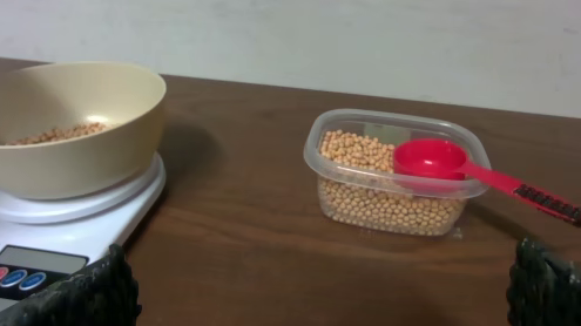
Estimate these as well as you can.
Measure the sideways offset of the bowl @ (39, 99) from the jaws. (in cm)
Roughly 27.1 cm left.
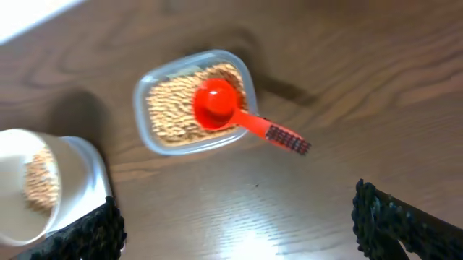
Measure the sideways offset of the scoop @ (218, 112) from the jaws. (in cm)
Roughly 1.6 cm left.
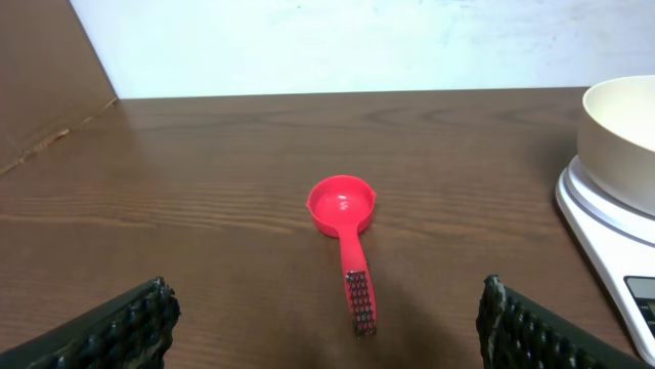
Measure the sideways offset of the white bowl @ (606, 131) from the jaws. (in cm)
Roughly 21.0 cm right.
